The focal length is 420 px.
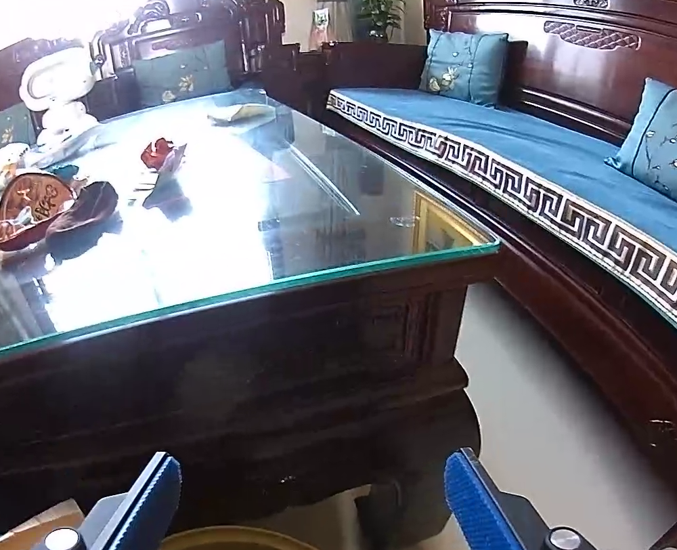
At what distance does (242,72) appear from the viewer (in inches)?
85.75

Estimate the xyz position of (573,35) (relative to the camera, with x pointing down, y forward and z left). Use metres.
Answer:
(-0.840, 1.063, -0.787)

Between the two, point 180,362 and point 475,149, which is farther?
point 475,149

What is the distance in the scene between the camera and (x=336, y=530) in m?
0.561

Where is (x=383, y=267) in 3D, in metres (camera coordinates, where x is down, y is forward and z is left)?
(-0.005, 0.269, -0.029)

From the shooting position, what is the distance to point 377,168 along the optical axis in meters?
0.443

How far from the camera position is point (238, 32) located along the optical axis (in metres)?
2.067

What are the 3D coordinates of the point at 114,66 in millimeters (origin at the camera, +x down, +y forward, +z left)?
(-1282, 1959, 1248)

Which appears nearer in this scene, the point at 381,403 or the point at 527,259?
the point at 381,403

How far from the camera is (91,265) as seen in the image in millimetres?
291

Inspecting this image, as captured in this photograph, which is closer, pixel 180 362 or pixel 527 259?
pixel 180 362

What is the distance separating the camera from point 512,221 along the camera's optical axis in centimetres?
80.6

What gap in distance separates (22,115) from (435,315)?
2.495 meters

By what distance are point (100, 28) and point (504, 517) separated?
2.746 m

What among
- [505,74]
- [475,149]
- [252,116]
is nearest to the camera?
[252,116]

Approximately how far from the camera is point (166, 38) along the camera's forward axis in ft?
6.477

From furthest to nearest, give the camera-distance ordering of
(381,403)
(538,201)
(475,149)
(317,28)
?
(317,28) → (475,149) → (538,201) → (381,403)

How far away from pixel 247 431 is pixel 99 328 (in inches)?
6.07

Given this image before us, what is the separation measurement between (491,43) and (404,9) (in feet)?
2.862

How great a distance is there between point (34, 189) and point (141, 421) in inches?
11.53

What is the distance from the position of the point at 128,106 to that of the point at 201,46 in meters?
0.515

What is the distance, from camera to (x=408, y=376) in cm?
35.9

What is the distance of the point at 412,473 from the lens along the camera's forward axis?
39.3cm
